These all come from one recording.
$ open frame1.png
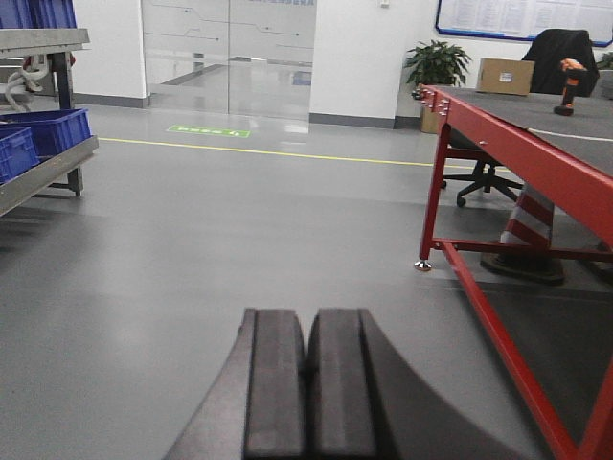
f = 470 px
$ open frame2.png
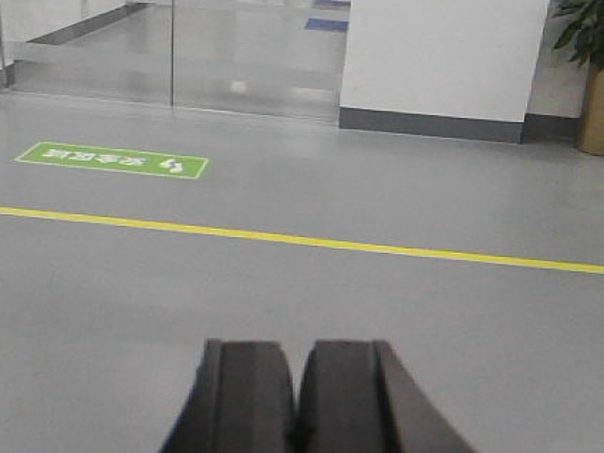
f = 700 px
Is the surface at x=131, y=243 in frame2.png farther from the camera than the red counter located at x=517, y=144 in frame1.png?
Yes.
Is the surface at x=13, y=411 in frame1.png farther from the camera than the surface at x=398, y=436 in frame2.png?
Yes.
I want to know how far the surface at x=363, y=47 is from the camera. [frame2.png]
3.49 meters.
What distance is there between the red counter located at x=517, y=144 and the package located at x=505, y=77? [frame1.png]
1.06 meters.
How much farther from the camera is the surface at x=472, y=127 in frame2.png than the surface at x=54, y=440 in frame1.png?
2.42 meters.
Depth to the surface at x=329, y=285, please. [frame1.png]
1.96 meters.
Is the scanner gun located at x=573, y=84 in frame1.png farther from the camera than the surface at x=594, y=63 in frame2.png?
No.
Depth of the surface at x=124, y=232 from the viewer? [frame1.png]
2.29 meters.
